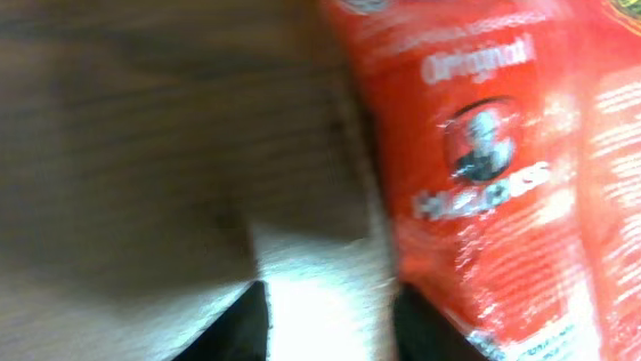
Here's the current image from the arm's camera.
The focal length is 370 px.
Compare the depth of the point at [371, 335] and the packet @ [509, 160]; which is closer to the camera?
The packet @ [509, 160]
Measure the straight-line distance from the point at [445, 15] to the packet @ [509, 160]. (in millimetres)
35 mm
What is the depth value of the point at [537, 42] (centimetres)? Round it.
8 cm
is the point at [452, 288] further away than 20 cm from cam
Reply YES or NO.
NO
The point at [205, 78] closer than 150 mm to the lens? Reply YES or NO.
YES
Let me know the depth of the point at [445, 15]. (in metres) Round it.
0.08 m
